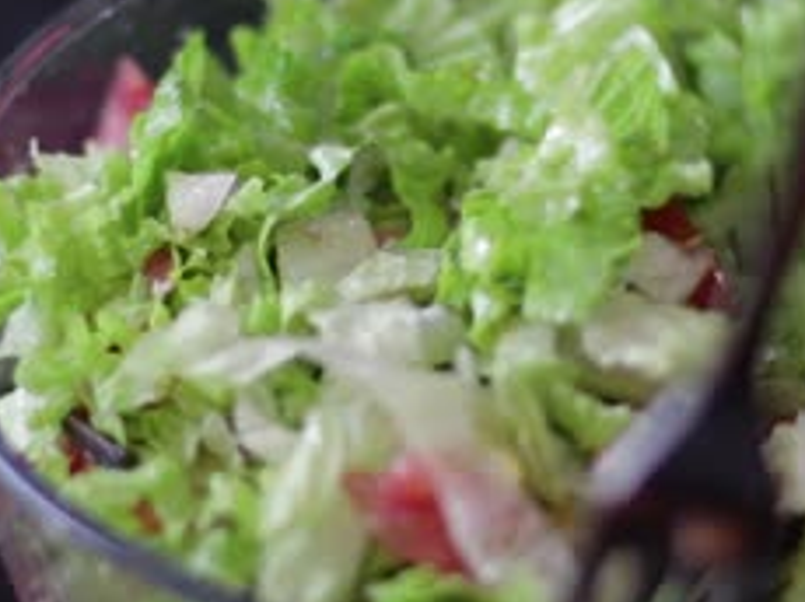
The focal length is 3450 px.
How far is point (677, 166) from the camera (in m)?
0.586
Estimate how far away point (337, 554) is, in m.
0.519
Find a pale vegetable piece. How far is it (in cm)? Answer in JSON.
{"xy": [463, 467], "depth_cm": 52.6}
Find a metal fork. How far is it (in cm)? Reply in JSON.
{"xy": [712, 435], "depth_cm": 49.9}
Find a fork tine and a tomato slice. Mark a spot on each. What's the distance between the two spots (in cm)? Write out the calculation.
Fork tine: pixel (582, 593), depth ≈ 50.0 cm
Tomato slice: pixel (407, 516), depth ≈ 52.6 cm
Gap across the image ≈ 2.8 cm
Depth gap = 52.6 − 50.0 = 2.6 cm
Distance = √(gap across the image² + depth gap²) = √(2.8² + 2.6²) = 3.8 cm
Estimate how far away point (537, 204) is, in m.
0.570
